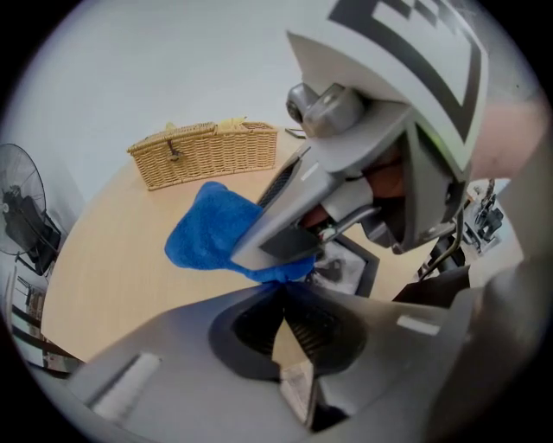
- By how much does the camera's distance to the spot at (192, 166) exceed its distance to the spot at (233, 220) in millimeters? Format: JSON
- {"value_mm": 112}
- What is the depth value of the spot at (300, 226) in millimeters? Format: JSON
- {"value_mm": 73}
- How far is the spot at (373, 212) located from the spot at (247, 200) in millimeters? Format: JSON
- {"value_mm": 101}
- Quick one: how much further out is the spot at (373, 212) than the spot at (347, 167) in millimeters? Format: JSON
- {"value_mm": 24}
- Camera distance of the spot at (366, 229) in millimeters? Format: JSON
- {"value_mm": 101}
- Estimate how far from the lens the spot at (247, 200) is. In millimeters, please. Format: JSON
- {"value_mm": 118}
